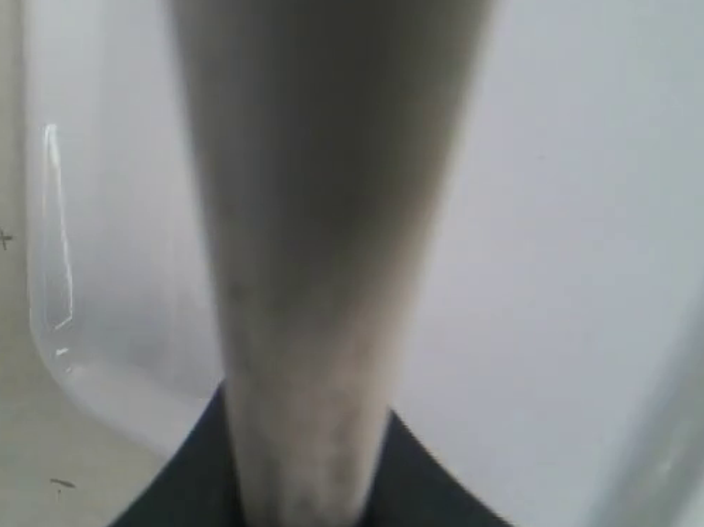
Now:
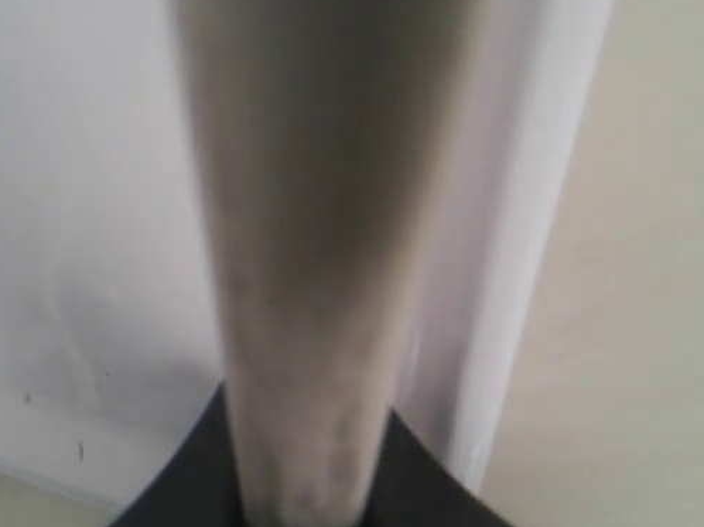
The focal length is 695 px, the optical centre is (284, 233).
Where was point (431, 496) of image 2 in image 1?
on the gripper
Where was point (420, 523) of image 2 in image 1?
on the gripper
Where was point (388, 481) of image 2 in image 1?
on the gripper
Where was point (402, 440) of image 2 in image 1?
on the gripper
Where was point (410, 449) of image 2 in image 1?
on the gripper
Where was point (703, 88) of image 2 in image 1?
out of view
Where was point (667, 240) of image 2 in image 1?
out of view
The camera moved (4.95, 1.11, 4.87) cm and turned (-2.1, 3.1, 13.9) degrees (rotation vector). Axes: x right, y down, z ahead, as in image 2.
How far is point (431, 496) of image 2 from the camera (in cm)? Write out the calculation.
Same point in image 1: it moves with the camera, so can't triangulate
Depth by eye: about 8.0 cm
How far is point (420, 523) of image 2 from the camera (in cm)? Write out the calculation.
Same point in image 1: it moves with the camera, so can't triangulate
Depth by eye: about 7.4 cm
